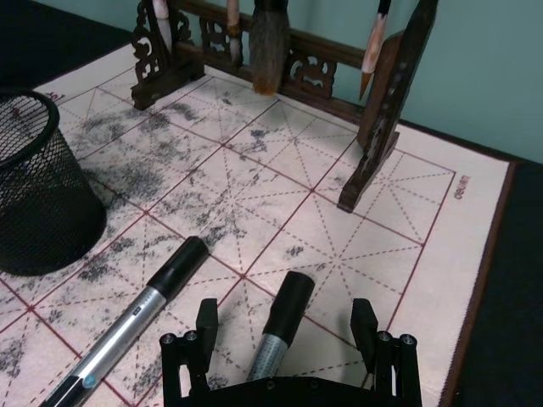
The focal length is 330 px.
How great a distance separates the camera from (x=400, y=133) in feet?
1.04

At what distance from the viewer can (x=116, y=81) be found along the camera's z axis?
0.41 m

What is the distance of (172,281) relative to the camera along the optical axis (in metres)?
0.22

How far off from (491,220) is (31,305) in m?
0.35

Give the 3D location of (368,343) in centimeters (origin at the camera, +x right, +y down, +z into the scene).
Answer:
(4.2, 6.1, 14.5)

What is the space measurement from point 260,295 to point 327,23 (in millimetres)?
294

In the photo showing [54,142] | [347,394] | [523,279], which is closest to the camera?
[347,394]

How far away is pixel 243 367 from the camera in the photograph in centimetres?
20.1

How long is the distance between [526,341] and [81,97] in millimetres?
474

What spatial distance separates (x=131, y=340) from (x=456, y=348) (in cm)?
20.3

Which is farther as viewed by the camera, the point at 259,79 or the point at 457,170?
the point at 457,170

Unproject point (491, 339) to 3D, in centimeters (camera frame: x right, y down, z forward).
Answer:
(14.1, 8.7, 21.2)

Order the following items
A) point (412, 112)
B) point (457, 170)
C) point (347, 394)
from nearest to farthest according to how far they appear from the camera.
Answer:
point (347, 394) < point (457, 170) < point (412, 112)

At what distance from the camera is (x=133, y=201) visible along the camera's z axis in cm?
28.6

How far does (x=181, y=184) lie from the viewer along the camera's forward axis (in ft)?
0.98

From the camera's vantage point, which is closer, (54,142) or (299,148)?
(54,142)

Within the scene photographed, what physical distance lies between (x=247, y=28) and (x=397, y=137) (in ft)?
0.55

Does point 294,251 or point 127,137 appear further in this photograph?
point 127,137

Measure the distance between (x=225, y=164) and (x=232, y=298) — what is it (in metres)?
0.13

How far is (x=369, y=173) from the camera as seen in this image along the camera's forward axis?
27.8 cm

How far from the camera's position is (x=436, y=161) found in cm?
32.3

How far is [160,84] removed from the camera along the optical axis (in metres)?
0.38

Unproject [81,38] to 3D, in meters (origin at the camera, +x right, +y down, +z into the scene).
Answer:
(-0.278, -0.242, 0.480)
